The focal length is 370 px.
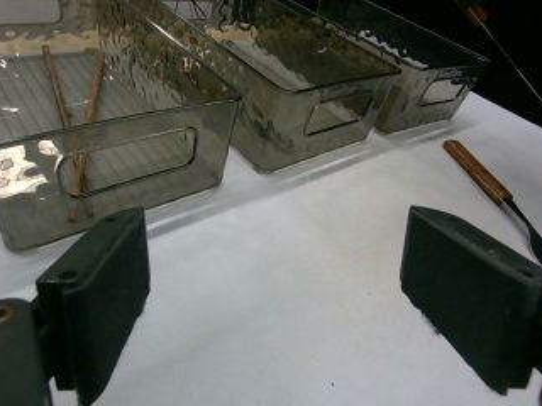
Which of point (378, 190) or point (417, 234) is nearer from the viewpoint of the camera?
point (417, 234)

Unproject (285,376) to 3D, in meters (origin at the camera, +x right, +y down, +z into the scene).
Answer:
(0.007, 0.089, 0.188)

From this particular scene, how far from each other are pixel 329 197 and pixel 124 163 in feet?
0.54

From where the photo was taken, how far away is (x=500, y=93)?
0.66m

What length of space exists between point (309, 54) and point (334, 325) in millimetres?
325

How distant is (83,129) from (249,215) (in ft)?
0.42

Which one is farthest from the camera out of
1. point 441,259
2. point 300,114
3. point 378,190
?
point 378,190

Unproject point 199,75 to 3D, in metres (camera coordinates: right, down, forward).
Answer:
(-0.053, -0.094, 0.266)

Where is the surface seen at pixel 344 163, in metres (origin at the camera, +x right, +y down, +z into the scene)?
(0.069, -0.038, 0.354)

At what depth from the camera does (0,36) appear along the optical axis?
0.34 metres

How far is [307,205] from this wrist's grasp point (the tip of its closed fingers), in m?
0.18

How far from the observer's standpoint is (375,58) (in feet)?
1.19

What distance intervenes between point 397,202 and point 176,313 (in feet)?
0.70

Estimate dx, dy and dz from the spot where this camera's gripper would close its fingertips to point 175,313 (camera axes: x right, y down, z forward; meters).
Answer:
(-0.055, 0.053, 0.084)

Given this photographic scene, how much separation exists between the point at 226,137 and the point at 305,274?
10.7 centimetres

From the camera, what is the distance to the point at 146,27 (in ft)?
0.99

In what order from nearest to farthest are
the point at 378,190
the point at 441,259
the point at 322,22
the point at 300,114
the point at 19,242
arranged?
the point at 441,259 < the point at 19,242 < the point at 300,114 < the point at 378,190 < the point at 322,22

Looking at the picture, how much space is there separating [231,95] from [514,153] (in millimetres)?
382

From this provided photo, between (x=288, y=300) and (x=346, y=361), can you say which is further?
(x=288, y=300)

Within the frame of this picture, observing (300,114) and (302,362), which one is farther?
(300,114)

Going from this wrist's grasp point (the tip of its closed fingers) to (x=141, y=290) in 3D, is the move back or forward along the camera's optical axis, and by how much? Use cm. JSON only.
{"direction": "back", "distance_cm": 2.6}

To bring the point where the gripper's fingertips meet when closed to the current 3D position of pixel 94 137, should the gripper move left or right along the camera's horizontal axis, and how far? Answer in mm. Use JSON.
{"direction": "left", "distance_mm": 94}

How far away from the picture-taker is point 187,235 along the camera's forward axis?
241 mm

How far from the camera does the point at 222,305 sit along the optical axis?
209 mm

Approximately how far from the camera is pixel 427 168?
38.3 cm

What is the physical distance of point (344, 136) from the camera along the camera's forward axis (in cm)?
35.4

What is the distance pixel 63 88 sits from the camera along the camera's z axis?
13.01 inches
